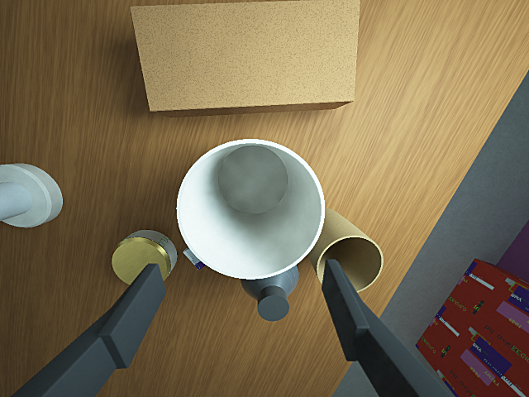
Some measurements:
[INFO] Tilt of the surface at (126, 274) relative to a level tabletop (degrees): 0 degrees
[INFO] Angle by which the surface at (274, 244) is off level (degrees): 89 degrees
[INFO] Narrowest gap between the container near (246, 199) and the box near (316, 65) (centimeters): 3.8 centimeters
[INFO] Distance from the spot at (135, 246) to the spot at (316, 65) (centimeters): 32.3 centimeters
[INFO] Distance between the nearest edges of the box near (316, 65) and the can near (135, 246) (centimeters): 17.0 centimeters
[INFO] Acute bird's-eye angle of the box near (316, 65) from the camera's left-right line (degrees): 3 degrees
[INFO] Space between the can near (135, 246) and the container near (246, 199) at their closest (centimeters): 10.6 centimeters
